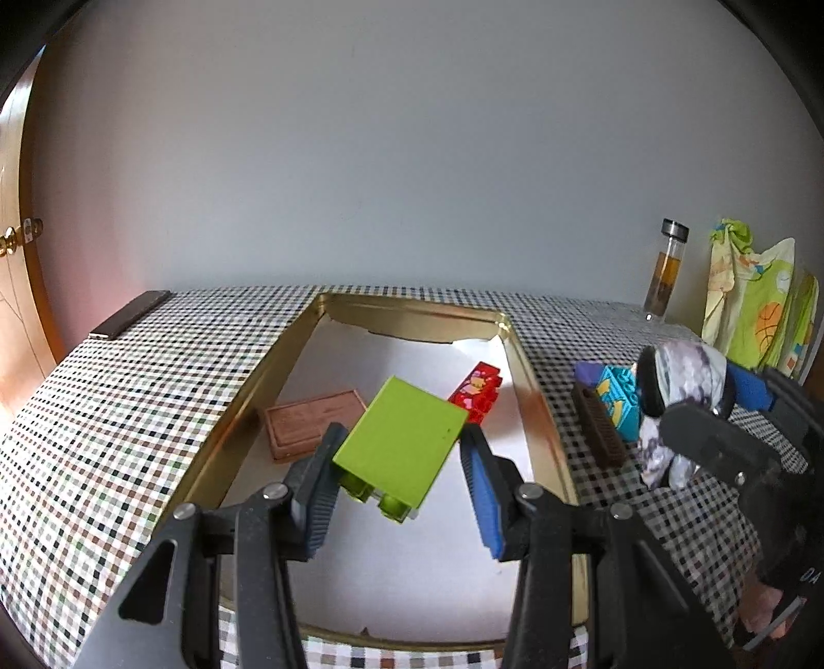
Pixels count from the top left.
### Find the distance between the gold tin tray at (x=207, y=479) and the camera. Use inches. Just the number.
5

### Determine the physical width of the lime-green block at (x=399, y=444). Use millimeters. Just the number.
30

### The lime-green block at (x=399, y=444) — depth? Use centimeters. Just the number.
9

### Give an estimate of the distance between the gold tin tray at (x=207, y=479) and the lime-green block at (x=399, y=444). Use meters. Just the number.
0.11

